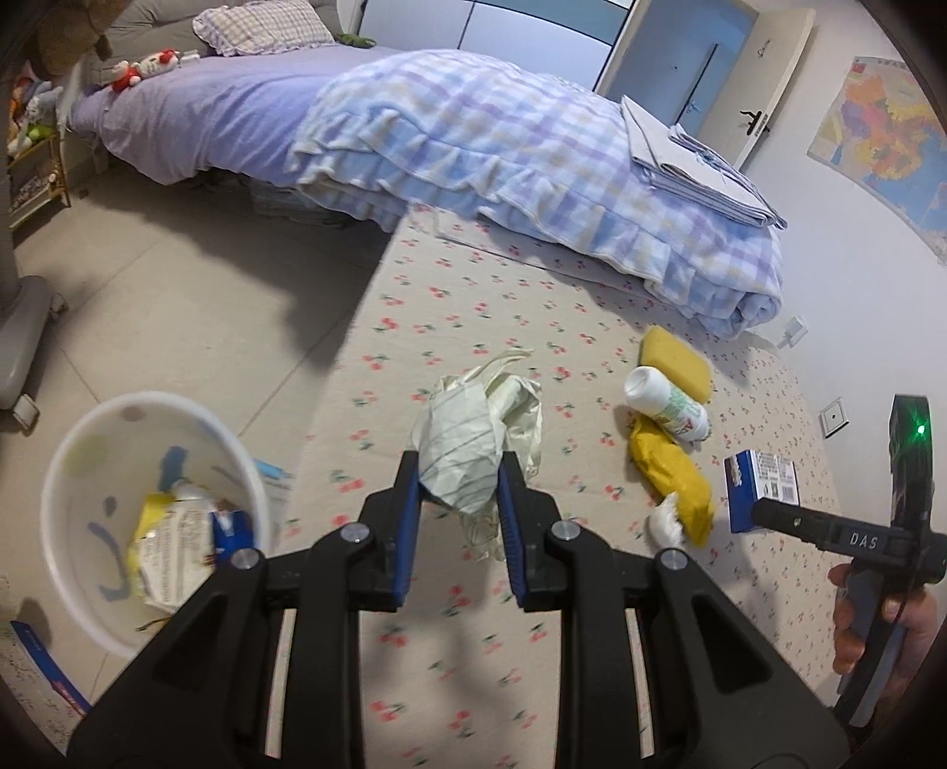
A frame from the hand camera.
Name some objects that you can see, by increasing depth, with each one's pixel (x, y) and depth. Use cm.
1. crumpled white tissue: [663, 524]; 22.2 cm
2. white plastic bottle: [647, 391]; 25.8 cm
3. yellow plastic wrapper: [657, 455]; 26.1 cm
4. folded white cloth: [675, 162]; 32.3 cm
5. yellow sponge: [683, 367]; 32.4 cm
6. blue plaid blanket: [547, 158]; 35.2 cm

